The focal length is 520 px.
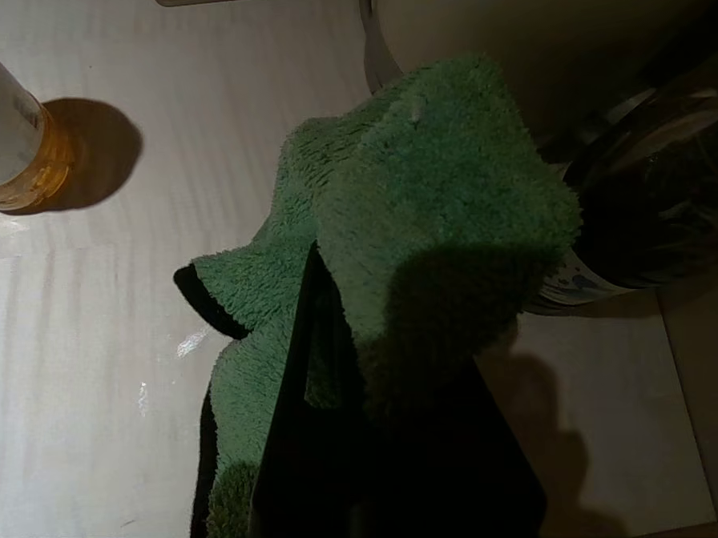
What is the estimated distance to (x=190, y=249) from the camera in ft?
0.977

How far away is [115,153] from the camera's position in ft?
0.999

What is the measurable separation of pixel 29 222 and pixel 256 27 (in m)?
0.186

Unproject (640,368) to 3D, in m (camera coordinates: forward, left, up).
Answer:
(0.309, -0.163, -0.058)

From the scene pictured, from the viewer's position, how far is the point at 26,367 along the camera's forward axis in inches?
10.73

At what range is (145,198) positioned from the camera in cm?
30.1

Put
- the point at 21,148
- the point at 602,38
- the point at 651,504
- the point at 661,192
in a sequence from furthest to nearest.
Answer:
the point at 651,504 → the point at 21,148 → the point at 602,38 → the point at 661,192

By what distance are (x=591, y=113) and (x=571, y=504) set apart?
8.34 inches

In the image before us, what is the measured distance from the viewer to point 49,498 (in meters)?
0.260

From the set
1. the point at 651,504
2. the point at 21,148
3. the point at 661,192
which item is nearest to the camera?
the point at 661,192

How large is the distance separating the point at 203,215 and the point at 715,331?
11.10 inches

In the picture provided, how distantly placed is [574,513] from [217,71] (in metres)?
0.335

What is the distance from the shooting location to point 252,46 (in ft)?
1.080

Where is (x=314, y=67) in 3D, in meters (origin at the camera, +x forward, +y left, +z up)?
(0.332, 0.029, 0.130)

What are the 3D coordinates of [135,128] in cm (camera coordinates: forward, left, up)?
(30.9, 13.8, 8.7)

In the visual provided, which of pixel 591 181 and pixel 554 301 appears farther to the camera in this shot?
pixel 554 301

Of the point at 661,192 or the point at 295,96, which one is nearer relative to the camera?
the point at 661,192

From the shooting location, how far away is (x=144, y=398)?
0.277m

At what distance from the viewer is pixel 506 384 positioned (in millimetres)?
300

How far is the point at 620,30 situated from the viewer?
0.204m

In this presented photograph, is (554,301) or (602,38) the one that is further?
(554,301)

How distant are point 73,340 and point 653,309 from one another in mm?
336

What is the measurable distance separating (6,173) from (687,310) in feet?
1.195
